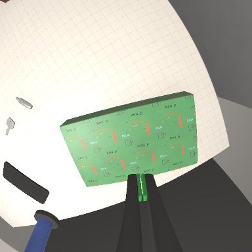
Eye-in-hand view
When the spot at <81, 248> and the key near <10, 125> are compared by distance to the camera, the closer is the key near <10, 125>.
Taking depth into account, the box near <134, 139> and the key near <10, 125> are 0.28 m apart.
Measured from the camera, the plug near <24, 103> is 0.24 m away.
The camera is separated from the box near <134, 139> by 0.24 m.
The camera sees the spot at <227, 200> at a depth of 0.33 m.
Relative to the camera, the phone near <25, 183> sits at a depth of 0.32 m.
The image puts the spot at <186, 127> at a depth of 0.23 m.
